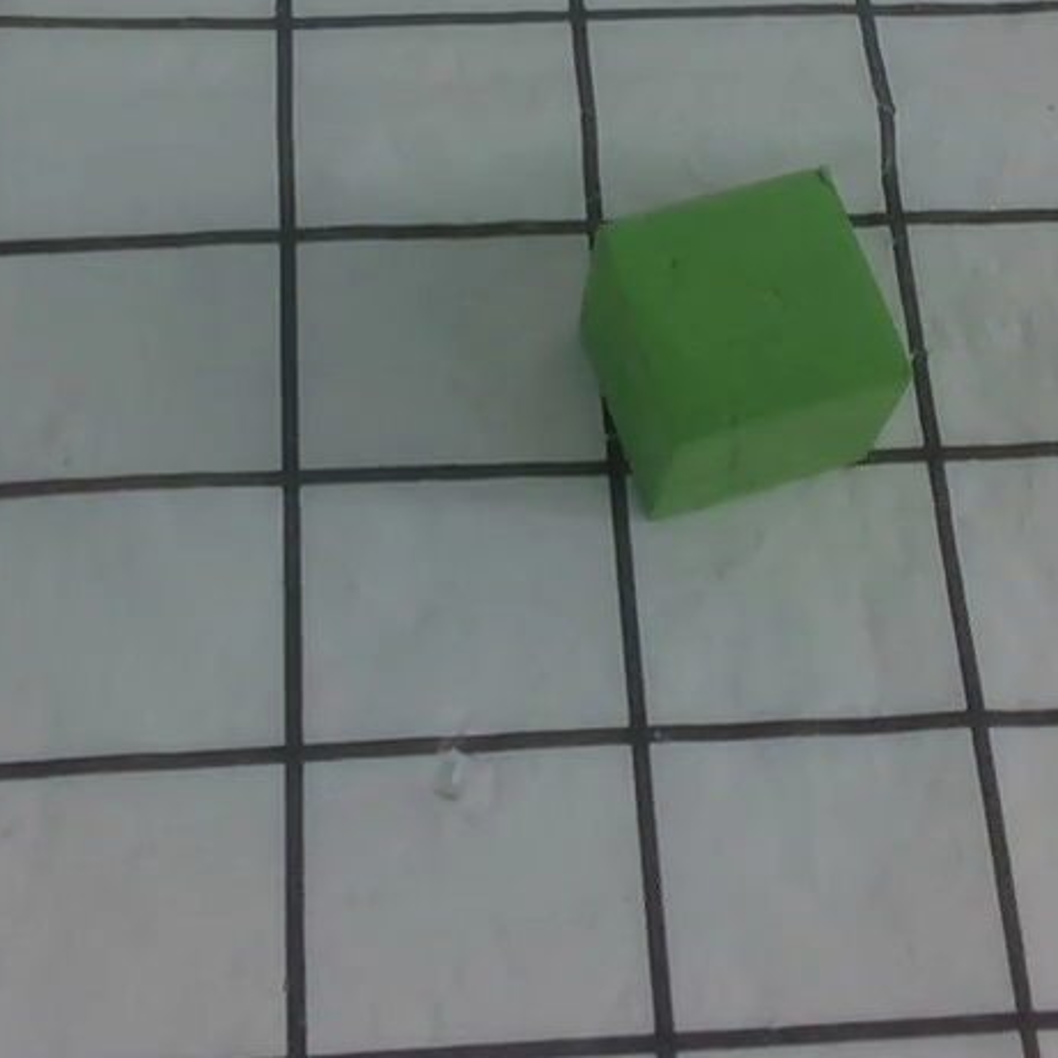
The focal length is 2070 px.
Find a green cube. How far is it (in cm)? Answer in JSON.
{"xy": [737, 331], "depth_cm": 28.5}
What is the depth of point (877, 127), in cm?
34.5
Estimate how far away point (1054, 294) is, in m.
0.333
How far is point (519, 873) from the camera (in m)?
0.287
